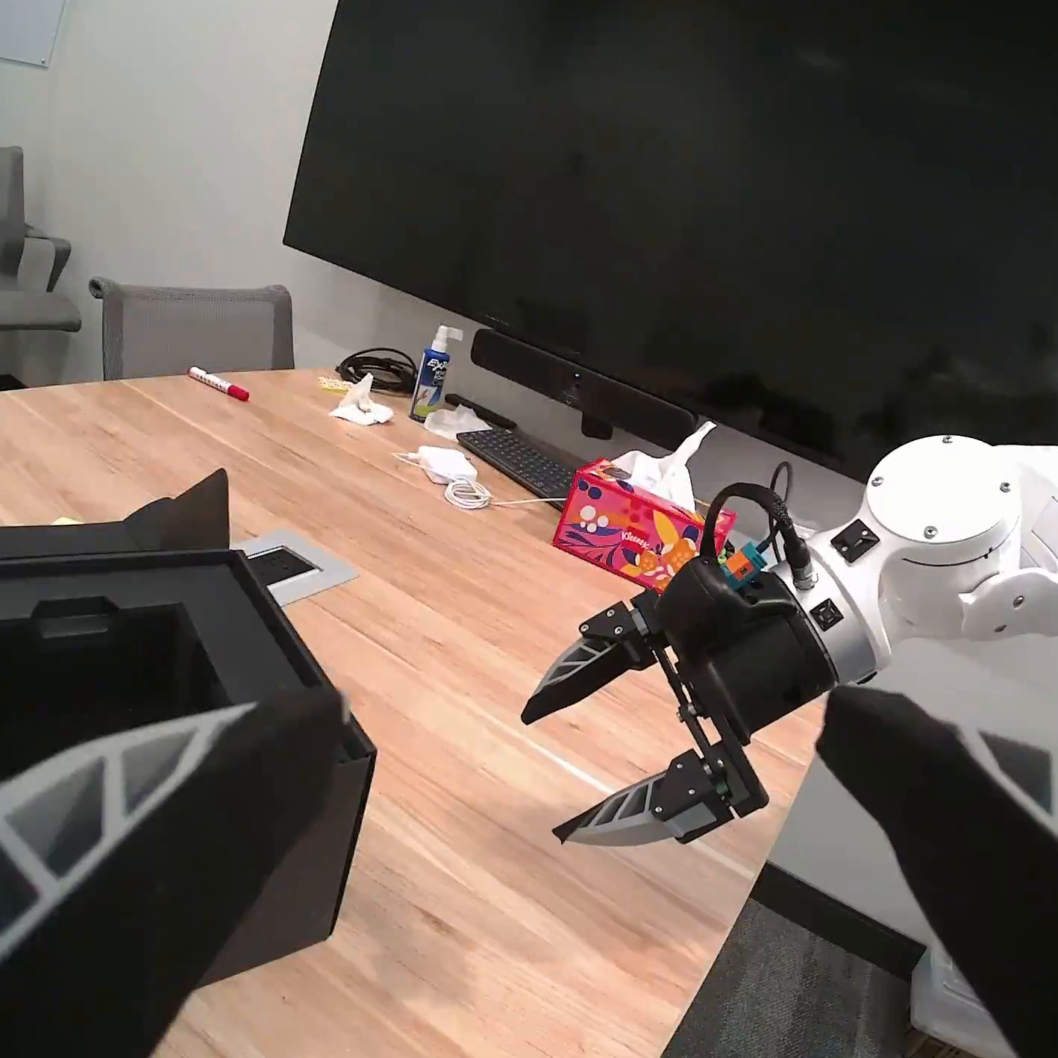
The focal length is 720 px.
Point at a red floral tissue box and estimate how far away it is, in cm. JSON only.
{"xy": [620, 529], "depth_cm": 101.8}
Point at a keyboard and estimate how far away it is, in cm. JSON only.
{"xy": [533, 467], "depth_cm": 131.0}
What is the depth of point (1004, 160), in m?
0.974
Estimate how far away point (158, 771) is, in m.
0.077
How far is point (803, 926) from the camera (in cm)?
148.5
